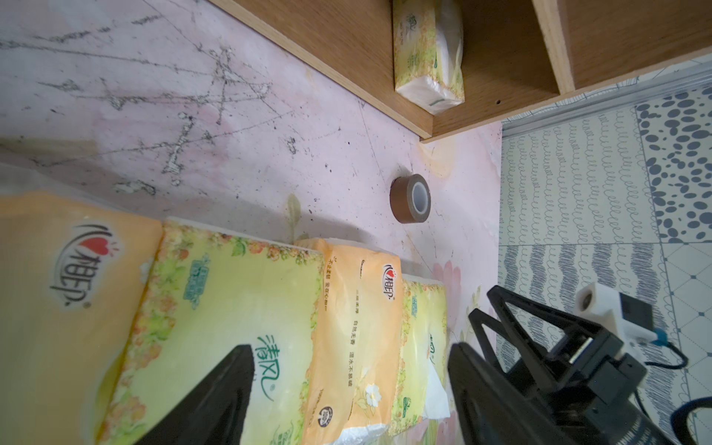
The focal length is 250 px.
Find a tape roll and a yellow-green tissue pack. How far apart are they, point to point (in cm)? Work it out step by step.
Tape roll: pixel (409, 189), depth ≈ 29.5 cm
Yellow-green tissue pack: pixel (426, 20), depth ≈ 26.8 cm
Gap in the image plane ≈ 16.8 cm
Depth gap = 29.5 - 26.8 = 2.7 cm
Straight-line distance = √(gap in the image plane² + depth gap²) = √(16.8² + 2.7²) = 17.0 cm
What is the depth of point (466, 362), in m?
0.09
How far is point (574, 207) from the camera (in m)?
0.59
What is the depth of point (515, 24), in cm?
29.1
